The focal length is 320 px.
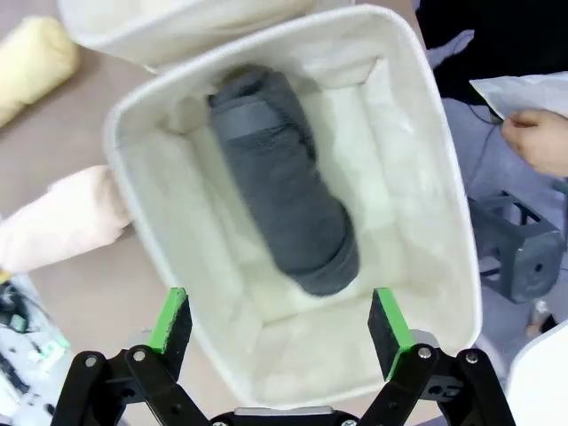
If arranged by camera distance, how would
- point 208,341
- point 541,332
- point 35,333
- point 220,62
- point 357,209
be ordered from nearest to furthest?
1. point 220,62
2. point 208,341
3. point 357,209
4. point 35,333
5. point 541,332

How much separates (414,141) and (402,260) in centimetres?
14.8

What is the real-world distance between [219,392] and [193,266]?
26.0 cm

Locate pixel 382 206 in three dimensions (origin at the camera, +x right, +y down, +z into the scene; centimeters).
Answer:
(10.2, -1.4, 32.9)

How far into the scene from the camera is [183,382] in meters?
0.406

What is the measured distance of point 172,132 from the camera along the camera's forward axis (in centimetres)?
27.9

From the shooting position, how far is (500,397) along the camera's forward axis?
0.068 meters

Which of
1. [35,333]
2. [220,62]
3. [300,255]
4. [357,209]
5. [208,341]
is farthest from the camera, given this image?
[35,333]

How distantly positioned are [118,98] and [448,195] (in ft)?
1.071

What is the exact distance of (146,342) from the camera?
0.325 feet

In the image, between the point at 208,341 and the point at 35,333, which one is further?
the point at 35,333

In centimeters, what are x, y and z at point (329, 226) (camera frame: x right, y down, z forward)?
(3.7, 0.6, 26.2)

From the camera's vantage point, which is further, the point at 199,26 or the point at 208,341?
the point at 208,341

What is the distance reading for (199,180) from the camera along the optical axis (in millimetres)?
312

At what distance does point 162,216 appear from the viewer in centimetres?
23.6

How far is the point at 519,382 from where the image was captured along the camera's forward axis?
0.430 metres

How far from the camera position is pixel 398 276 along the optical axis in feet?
1.156

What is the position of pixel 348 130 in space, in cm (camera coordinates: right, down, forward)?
(6.3, -8.7, 30.5)

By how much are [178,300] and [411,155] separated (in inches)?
8.94

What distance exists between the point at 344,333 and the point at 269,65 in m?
0.259

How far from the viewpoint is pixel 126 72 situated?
286 mm

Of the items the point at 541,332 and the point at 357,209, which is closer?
the point at 357,209

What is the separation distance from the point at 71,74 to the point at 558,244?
4.484 feet
